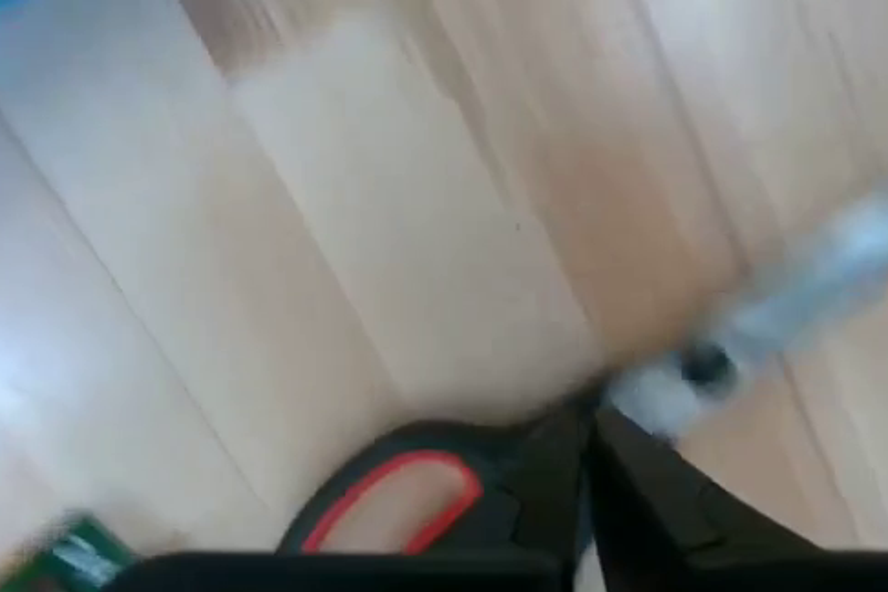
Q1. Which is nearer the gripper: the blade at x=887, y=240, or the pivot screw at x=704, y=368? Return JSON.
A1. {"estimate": "pivot screw"}

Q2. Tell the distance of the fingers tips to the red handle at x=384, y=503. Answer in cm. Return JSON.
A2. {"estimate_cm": 6.0}

